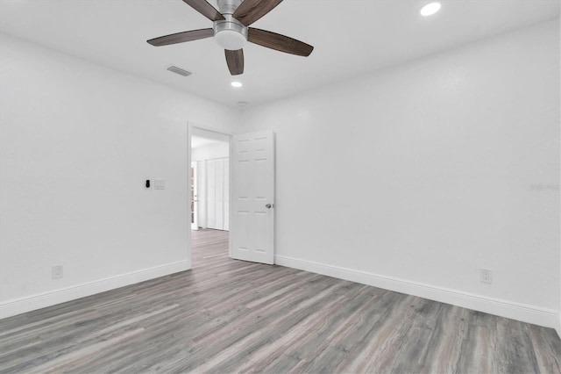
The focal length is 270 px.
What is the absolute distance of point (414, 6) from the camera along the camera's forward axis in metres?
2.25

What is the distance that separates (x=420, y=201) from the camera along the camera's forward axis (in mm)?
3100

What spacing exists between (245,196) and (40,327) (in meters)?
2.94

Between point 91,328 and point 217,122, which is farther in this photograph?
point 217,122

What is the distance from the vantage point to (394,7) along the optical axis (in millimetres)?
2260

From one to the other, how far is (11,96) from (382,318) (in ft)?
13.6

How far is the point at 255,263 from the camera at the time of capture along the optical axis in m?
4.46

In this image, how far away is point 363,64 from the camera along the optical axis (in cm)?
327

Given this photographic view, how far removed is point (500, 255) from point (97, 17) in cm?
426

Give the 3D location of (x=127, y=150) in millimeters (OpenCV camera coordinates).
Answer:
(-1933, -460, 3469)

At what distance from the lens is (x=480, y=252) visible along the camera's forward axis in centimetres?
273

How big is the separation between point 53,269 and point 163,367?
1944 millimetres

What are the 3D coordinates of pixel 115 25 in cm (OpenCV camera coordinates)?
(-150, -146, 248)

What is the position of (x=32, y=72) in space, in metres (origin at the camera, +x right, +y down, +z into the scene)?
(-2.52, -1.16, 2.79)

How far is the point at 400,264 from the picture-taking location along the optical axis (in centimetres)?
322

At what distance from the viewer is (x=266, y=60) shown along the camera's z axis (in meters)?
3.13

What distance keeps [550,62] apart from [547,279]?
192cm

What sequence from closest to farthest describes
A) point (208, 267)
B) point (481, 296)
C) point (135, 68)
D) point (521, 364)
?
1. point (521, 364)
2. point (481, 296)
3. point (135, 68)
4. point (208, 267)

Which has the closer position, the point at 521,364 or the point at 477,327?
the point at 521,364

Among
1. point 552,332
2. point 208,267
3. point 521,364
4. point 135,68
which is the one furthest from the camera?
point 208,267

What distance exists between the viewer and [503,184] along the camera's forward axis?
2621 millimetres

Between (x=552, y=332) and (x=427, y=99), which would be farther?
(x=427, y=99)

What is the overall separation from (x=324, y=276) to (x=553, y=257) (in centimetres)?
235
